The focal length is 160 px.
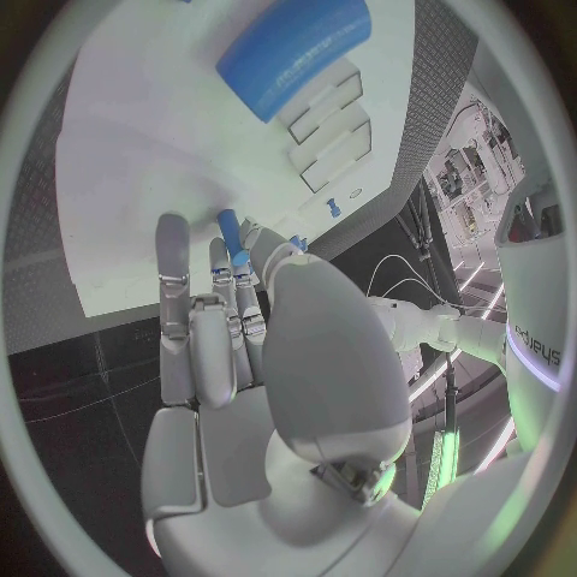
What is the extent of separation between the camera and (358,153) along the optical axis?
11.8cm

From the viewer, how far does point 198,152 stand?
80 millimetres

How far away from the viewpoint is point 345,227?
0.398m

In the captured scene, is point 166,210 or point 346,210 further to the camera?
point 346,210

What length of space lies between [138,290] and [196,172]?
0.161 meters

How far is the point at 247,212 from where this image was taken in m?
0.160

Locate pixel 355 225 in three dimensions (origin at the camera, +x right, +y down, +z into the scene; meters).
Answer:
(0.202, -0.140, 0.416)

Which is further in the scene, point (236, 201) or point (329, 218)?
point (329, 218)

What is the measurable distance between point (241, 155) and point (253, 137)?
14 millimetres

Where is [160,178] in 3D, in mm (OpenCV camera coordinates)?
(-79, -57, 78)

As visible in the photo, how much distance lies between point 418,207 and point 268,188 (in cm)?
79.0

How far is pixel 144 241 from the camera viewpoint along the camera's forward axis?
0.361 ft

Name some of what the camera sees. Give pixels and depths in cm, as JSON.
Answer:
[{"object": "small blue peg", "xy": [230, 230], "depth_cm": 12.3}]

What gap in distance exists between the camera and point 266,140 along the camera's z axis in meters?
0.097

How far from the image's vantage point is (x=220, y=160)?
3.72 inches

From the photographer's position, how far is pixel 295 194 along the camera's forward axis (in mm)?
169

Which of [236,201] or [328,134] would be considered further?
[236,201]

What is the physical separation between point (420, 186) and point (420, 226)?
0.152m
